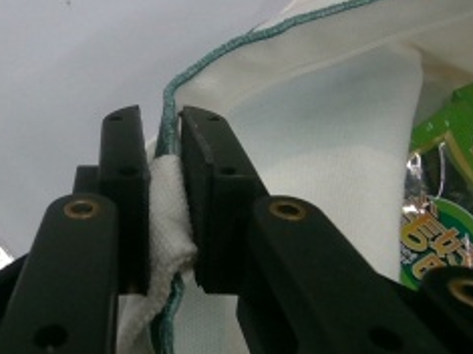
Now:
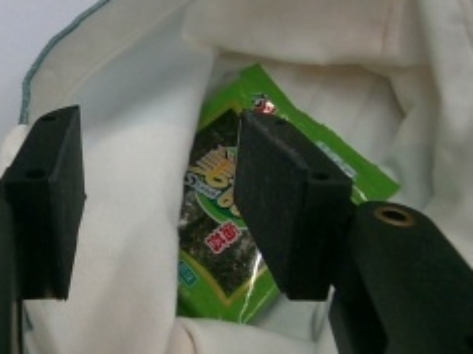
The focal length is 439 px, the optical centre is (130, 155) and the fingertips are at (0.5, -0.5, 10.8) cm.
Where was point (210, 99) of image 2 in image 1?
[415, 124]
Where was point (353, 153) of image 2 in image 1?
out of view
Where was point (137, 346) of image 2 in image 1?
out of view
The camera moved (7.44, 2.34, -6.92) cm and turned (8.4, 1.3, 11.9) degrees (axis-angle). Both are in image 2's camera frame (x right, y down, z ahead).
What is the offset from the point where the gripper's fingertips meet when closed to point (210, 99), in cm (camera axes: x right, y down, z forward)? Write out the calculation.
In image 1: (415, 124)
Lens distortion: small
With the camera's turn undone = (415, 124) rotated by (-8.4, -1.3, -11.9) degrees = (393, 132)
Parallax in x = 393 - 210 = 183 px
Pixels from centre = 393 - 130 = 263 px
Depth = (focal length × move right - pixels from centre × move ahead) / parallax = (439 × 7.44 - 263 × (-6.92)) / 183 = (3266.16 - (-1819.96)) / 183 = 5086.12 / 183 = 27.8 cm
Right of the camera = (x - centre x) × depth / focal length = (210 - 130) × 27.8 / 439 = 5.1 cm
Down from the camera = (y - centre y) × depth / focal length = (99 - 155) × 27.8 / 439 = -3.5 cm
From the fingertips = (right, down, depth) - fingertips = (5.1, -3.5, 27.8) - (0.5, -0.5, 10.8) = (4.6, -3.0, 17.0) cm
Would the fingertips close on that exact spot? no
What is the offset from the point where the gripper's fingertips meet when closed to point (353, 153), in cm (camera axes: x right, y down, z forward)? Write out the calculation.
In image 1: out of view, so can't triangulate
Depth ≈ 25.9 cm
Right of the camera = (x - centre x) × depth / focal length = (353 - 130) × 25.9 / 439 = 13.2 cm
Down from the camera = (y - centre y) × depth / focal length = (153 - 155) × 25.9 / 439 = -0.1 cm
From the fingertips = (right, down, depth) - fingertips = (13.2, -0.1, 25.9) - (0.5, -0.5, 10.8) = (12.7, 0.4, 15.1) cm
Would the fingertips close on that exact spot? no
